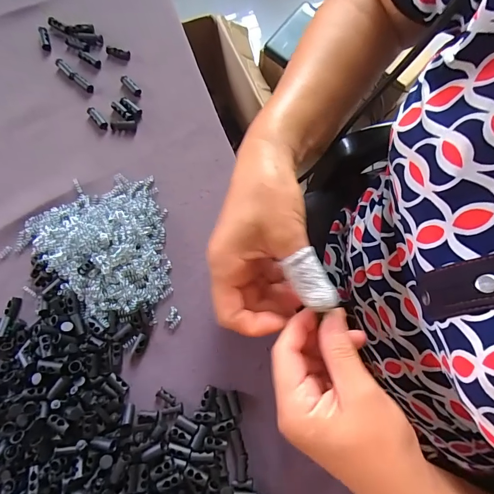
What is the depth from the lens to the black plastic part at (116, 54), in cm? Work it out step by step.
Opposite edges: (105, 50), (130, 56)
True span across the line of sight: about 2.7 cm
Span in pixels = sqrt((130 - 105)^2 + (56 - 50)^2) = 26 px
Focal length: about 360 px
Distance = focal length * true span / span in pixels = 360 * 2.7 / 26 = 37.4 cm
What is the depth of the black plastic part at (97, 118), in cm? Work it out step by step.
Opposite edges: (88, 108), (107, 129)
True span across the line of sight: about 2.8 cm
Span in pixels = sqrt((107 - 88)^2 + (129 - 108)^2) = 28 px
Distance = focal length * true span / span in pixels = 360 * 2.8 / 28 = 36.0 cm
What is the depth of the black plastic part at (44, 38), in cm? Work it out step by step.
Opposite edges: (42, 26), (47, 52)
True span across the line of sight: about 2.7 cm
Span in pixels = sqrt((47 - 42)^2 + (52 - 26)^2) = 26 px
Distance = focal length * true span / span in pixels = 360 * 2.7 / 26 = 37.4 cm
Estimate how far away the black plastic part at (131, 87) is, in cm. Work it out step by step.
Opposite edges: (121, 76), (141, 95)
True span across the line of sight: about 2.8 cm
Span in pixels = sqrt((141 - 121)^2 + (95 - 76)^2) = 28 px
Distance = focal length * true span / span in pixels = 360 * 2.8 / 28 = 36.0 cm
